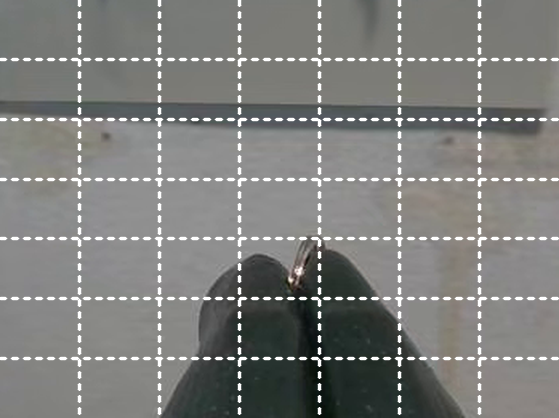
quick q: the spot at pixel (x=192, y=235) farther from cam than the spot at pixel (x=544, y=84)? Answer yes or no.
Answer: yes
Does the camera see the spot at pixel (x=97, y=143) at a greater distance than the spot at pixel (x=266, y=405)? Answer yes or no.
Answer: yes
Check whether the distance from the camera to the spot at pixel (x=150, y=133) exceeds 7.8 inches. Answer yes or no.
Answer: yes
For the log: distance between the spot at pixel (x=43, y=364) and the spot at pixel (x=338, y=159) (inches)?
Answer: 10.1
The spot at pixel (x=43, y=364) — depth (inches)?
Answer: 16.5
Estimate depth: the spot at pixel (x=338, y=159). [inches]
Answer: 11.6
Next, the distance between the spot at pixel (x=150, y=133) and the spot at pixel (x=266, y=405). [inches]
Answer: 10.8
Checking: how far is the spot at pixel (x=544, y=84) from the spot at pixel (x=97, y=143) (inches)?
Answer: 8.3
